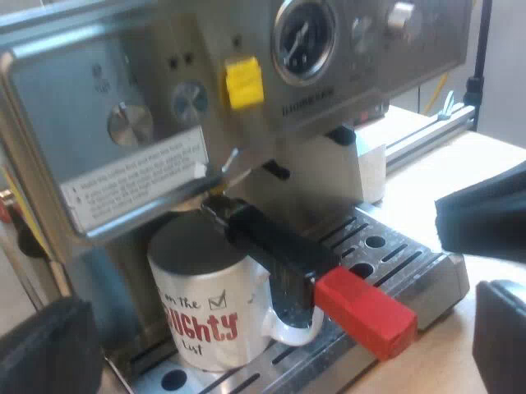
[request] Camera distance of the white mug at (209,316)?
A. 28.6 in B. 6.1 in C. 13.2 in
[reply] C
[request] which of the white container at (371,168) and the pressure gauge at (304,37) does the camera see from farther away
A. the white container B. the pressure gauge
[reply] A
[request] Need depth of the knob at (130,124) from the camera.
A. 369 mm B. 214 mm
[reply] B
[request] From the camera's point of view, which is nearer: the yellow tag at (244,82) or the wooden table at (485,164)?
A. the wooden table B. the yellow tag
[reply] B
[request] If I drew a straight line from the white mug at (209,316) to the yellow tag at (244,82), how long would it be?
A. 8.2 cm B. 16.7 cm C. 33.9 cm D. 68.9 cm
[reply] B
